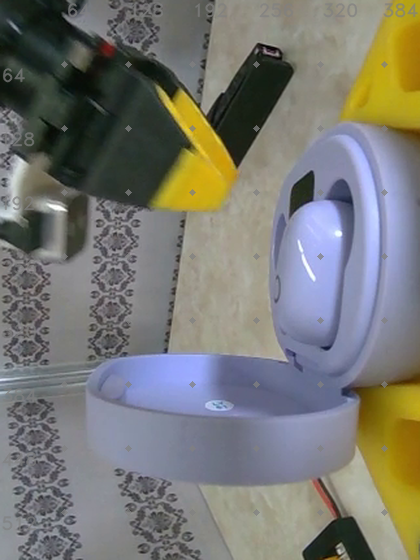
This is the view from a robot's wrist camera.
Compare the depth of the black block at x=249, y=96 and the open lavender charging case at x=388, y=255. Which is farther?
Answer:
the black block
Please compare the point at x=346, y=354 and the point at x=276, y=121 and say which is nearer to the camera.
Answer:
the point at x=346, y=354
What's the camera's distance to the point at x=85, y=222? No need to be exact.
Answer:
roughly 32 centimetres
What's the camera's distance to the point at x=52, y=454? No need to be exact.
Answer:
roughly 71 centimetres
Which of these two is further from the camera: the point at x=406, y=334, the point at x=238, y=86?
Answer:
the point at x=238, y=86
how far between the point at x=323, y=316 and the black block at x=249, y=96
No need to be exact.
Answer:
roughly 43 centimetres
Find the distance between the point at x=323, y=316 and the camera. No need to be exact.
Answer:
roughly 8 centimetres
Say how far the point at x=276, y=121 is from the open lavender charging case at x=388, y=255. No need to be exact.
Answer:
roughly 44 centimetres
